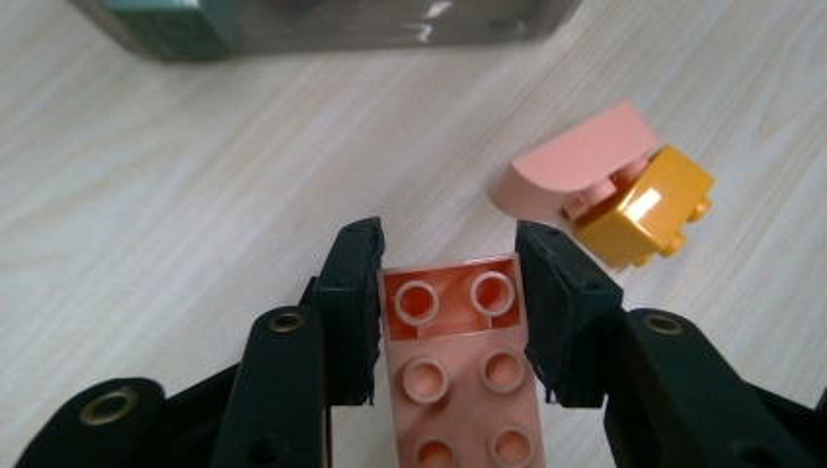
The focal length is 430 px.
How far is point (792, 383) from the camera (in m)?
0.149
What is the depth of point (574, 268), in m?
0.081
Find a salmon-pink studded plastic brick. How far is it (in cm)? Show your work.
Location: (459, 359)
Edges: (388, 377), (529, 360)
Apparent size = √((529 - 388)² + (377 - 360)²) = 142 px
True size ≈ 3.1 cm
Distance from the camera = focal length × true size / apparent size = 430 × 3.1 / 142 = 9.4 cm
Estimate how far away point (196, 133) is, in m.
0.167
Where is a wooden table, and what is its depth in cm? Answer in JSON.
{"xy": [147, 195], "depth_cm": 16.0}
